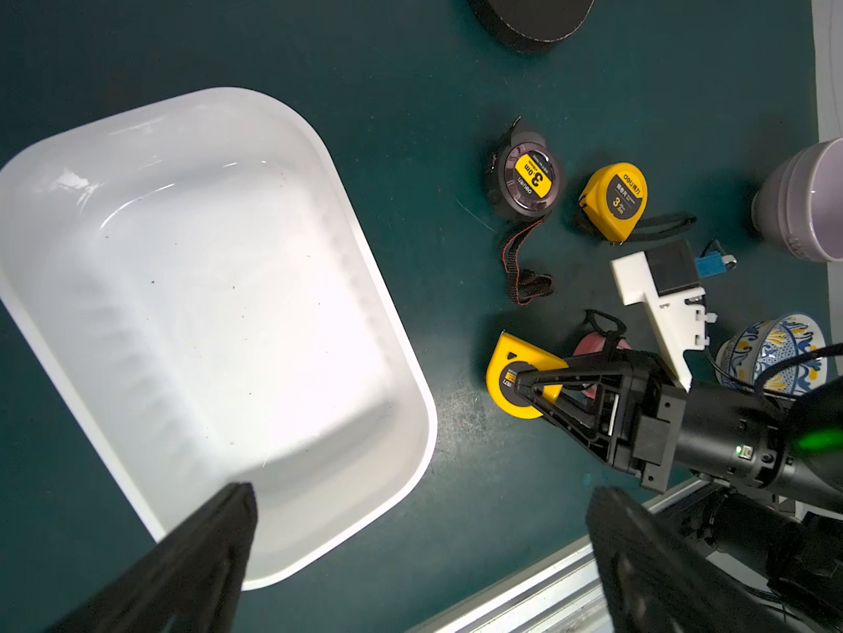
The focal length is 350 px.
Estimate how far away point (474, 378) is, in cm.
30.8
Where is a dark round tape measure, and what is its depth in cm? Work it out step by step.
Pixel: (521, 172)
Edges: (492, 153), (555, 201)
Span in the image = sqrt((555 - 492)^2 + (201 - 153)^2) = 79 px
Real span ≈ 6.0 cm
Distance from the camera = focal length * real span / span in the image = 350 * 6.0 / 79 = 26.6 cm
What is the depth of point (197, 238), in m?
0.234
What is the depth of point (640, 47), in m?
0.340
